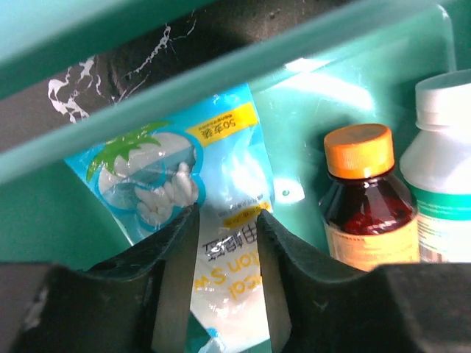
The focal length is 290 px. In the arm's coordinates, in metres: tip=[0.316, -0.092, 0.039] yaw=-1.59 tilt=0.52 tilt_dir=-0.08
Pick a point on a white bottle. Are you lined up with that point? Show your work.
White bottle: pixel (436, 163)
Where the gripper would land: (226, 215)
Offset right in the image ≈ 0.091 m
Offset up in the image ≈ 0.033 m
Image right, in the arm's axes = (cos(yaw), sin(yaw)) = (cos(-1.59), sin(-1.59)) = (-0.019, -1.000)
Image up, in the arm's axes = (-sin(yaw), cos(yaw)) = (1.000, -0.019)
Move = offset right × image right + offset up × image up = 0.091 × (-0.019, -1.000) + 0.033 × (1.000, -0.019) = (0.031, -0.092) m
Target = tip + move = (0.316, -0.092) + (0.031, -0.092) = (0.347, -0.184) m
Length of the move = √(0.031² + (-0.092)²) = 0.097 m
Lined up (within 0.02 m)? 0.097 ≥ 0.02, so no
